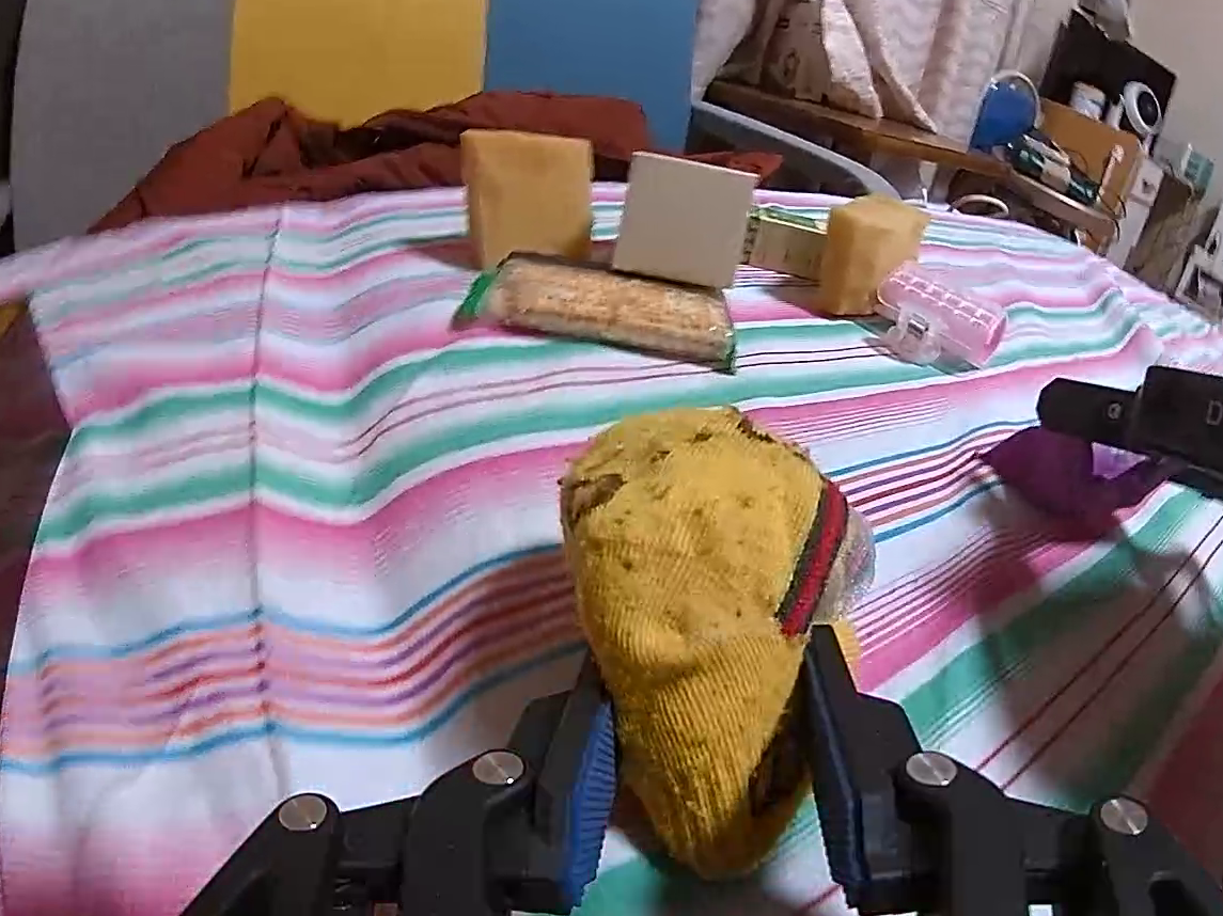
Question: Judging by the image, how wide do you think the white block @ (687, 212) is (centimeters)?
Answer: It's about 4.8 cm across.

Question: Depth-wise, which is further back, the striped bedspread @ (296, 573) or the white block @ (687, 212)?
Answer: The white block is further.

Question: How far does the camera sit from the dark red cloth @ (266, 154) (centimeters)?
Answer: Somewhere near 43.9 cm.

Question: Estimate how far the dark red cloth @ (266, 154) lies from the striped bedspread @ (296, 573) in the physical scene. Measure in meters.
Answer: They're about 0.524 m apart.

